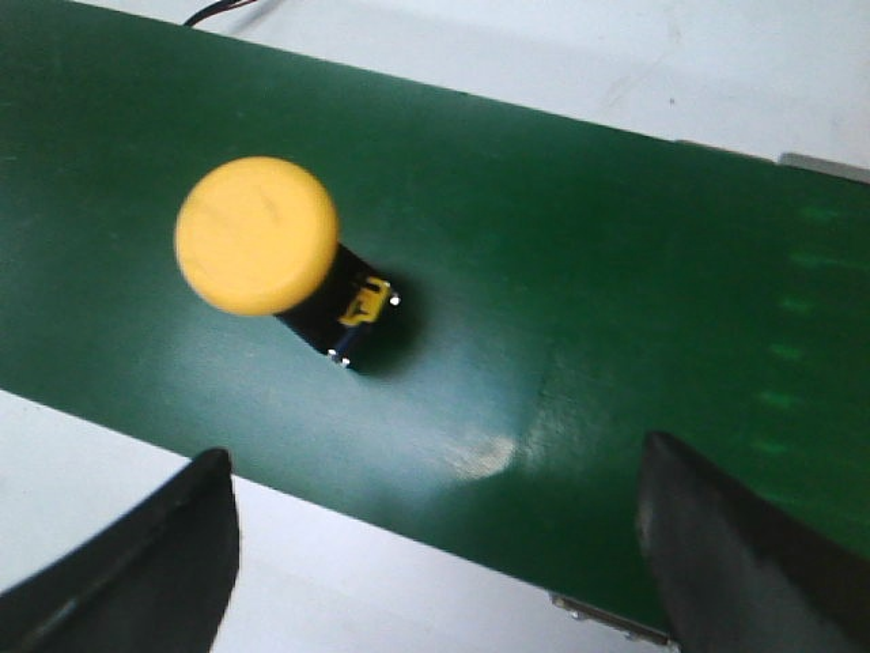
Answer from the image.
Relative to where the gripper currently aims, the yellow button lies 4.0 centimeters to the left and 3.8 centimeters up.
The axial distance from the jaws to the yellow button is 4.3 centimeters.
